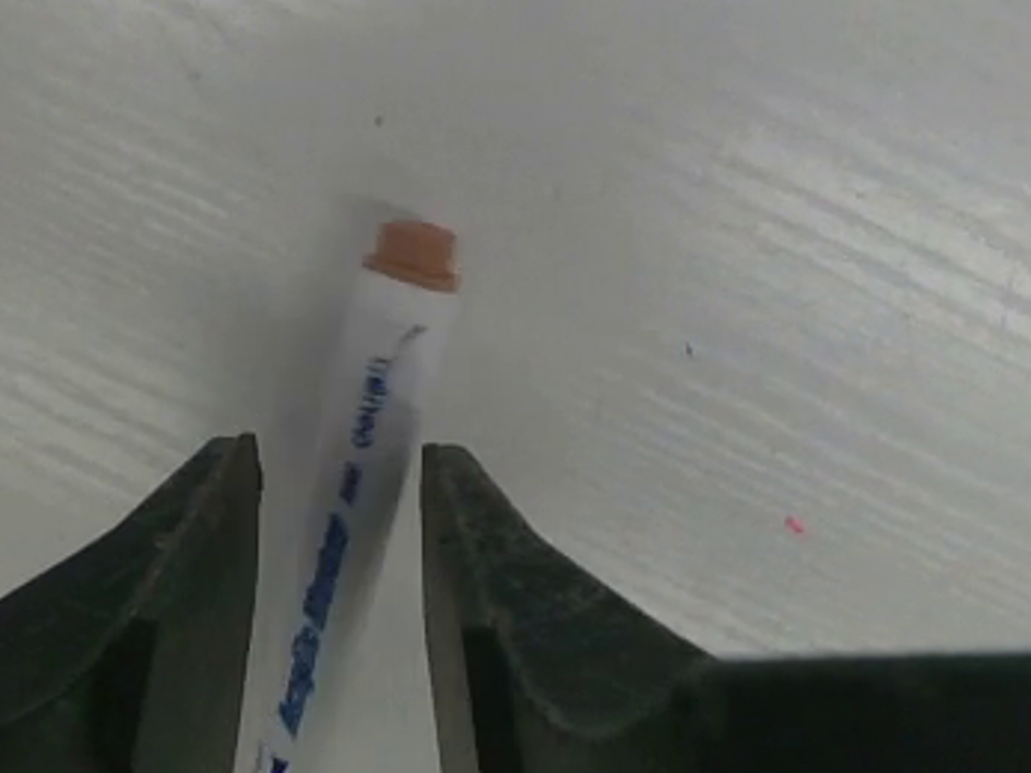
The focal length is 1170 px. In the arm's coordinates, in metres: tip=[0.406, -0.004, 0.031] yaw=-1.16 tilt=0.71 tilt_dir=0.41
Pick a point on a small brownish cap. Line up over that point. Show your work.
Small brownish cap: pixel (411, 251)
Going straight down, the gripper lands at: (341, 433)
Gap right in the image: about 0.010 m
Gap up in the image: about 0.026 m
Image right, in the arm's axes = (cos(yaw), sin(yaw)) = (cos(-1.16), sin(-1.16)) = (0.399, -0.917)
Image up, in the arm's axes = (-sin(yaw), cos(yaw)) = (0.917, 0.399)
Move = gap right * image right + gap up * image up = 0.010 * (0.399, -0.917) + 0.026 * (0.917, 0.399) = (0.028, 0.001) m
New position = tip + move = (0.406, -0.004) + (0.028, 0.001) = (0.434, -0.003) m
Length of the move = sqrt(0.028^2 + 0.001^2) = 0.028 m
Lined up to begin with (within 0.02 m)? 0.028 >= 0.02, so no
